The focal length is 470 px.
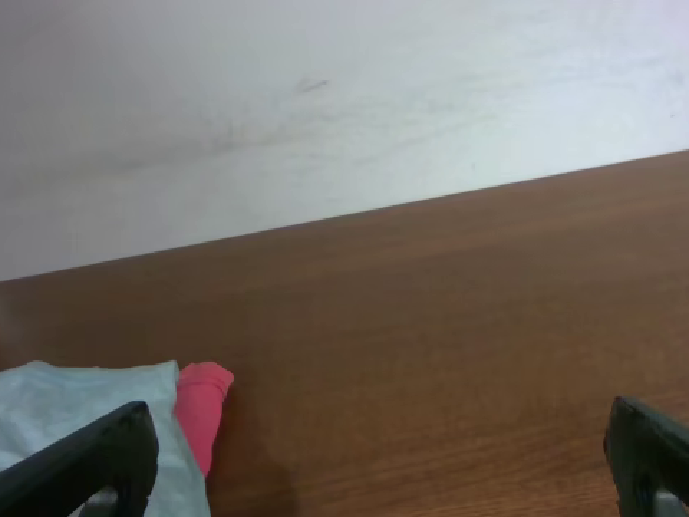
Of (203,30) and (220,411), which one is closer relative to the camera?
(220,411)

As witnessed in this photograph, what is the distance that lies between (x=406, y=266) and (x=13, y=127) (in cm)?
49.9

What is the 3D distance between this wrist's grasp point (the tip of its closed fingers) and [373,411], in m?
0.241

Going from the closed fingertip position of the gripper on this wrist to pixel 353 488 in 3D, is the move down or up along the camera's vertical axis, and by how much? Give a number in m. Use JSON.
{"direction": "down", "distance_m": 0.103}

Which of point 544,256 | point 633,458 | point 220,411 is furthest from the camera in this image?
point 544,256

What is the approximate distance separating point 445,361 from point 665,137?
18.74 inches

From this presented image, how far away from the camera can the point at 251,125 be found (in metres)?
0.581

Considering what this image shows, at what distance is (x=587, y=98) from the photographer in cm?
55.6

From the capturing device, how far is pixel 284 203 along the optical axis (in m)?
0.628

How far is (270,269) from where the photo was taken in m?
0.546

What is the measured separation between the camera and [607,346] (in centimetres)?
32.4

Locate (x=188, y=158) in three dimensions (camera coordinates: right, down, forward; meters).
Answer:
(-0.193, -0.125, 0.601)

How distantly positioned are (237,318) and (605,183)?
1.518 ft

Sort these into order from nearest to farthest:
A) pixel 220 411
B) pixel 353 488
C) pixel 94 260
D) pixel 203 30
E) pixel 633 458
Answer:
pixel 633 458 < pixel 353 488 < pixel 220 411 < pixel 203 30 < pixel 94 260

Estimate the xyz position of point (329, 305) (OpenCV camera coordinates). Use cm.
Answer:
(-1.4, 4.5, 45.4)

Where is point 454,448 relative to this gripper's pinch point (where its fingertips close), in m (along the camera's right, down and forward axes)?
(0.061, 0.084, 0.188)

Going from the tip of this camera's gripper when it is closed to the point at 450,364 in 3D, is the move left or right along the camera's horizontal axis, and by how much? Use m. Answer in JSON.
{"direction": "right", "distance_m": 0.073}

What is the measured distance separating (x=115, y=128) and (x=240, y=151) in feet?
0.488

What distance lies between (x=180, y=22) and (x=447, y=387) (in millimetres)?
479

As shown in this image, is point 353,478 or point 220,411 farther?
point 220,411

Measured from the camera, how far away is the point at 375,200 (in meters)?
0.624

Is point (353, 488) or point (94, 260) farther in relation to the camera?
point (94, 260)

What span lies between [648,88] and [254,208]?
525 millimetres

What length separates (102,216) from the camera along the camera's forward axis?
25.22 inches

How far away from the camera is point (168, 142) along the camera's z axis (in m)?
0.593

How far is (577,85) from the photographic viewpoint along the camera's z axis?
0.549m

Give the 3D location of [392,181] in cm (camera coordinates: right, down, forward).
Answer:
(6.4, -10.1, 61.2)
